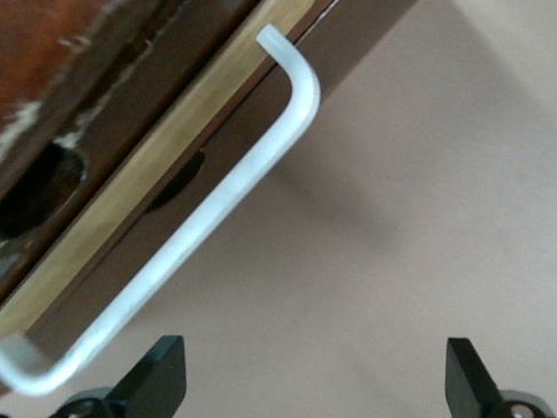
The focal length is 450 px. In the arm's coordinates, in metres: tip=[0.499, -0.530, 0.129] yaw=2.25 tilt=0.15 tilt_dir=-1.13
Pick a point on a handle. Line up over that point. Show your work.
Handle: pixel (15, 361)
Spot straight below the gripper: (359, 273)
Error right in the image ≈ -0.111 m
Error up in the image ≈ 0.001 m
Image right, in the arm's axes = (cos(yaw), sin(yaw)) = (cos(2.25), sin(2.25)) = (-0.628, 0.778)
Image up, in the arm's axes = (-sin(yaw), cos(yaw)) = (-0.778, -0.628)
Move = error right × image right + error up × image up = -0.111 × (-0.628, 0.778) + 0.001 × (-0.778, -0.628) = (0.069, -0.087) m
New position = tip + move = (0.499, -0.530) + (0.069, -0.087) = (0.568, -0.617) m
Length of the move = √(0.069² + (-0.087)²) = 0.111 m
Lined up before moving (within 0.02 m)? 0.111 ≥ 0.02, so no
